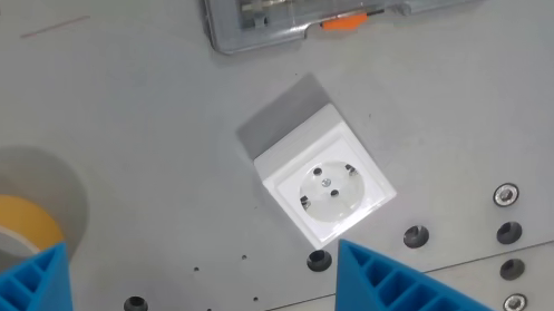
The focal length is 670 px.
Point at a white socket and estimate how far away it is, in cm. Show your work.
Position in the image: (320, 174)
Edges: (290, 133), (355, 222)
Apparent size = sqrt((355 - 290)**2 + (222 - 133)**2) = 110 px
True size ~ 7.2 cm
Depth = focal length * true size / apparent size = 670 * 7.2 / 110 = 43.9 cm
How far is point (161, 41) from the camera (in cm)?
42.4
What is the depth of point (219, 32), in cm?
40.6
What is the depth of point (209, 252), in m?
0.49
